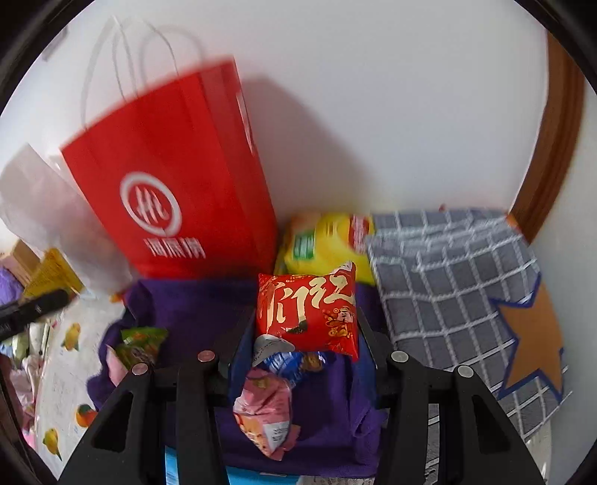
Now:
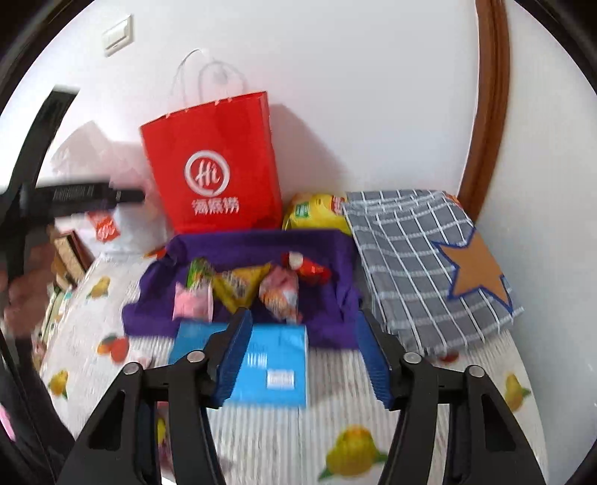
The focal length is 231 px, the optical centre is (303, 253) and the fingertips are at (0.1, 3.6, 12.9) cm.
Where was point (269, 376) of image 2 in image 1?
out of view
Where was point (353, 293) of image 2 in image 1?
[375, 418]
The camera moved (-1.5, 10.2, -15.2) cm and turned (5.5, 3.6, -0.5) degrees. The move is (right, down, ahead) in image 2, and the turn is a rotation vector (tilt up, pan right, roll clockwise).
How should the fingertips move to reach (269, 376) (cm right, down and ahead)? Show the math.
Match in image 1: out of view, so can't triangulate
Estimated depth ≈ 19.5 cm
Right of the camera ≈ -3.2 cm
Down from the camera ≈ 11.7 cm
From the fingertips = (right, down, depth) - fingertips = (-3.2, 11.7, 19.5) - (0.1, 3.6, 12.9) = (-3.3, 8.1, 6.6) cm
Is that point where the fingertips would close? no
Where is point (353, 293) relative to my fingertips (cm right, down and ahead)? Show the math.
Match in image 1: (375, 418)
Lens distortion: too large to triangulate
Estimated depth ≈ 29.5 cm
Right of the camera ≈ 6.6 cm
Down from the camera ≈ 5.2 cm
From the fingertips = (right, down, depth) - fingertips = (6.6, 5.2, 29.5) - (0.1, 3.6, 12.9) = (6.5, 1.6, 16.6) cm
Is that point where the fingertips would close? no
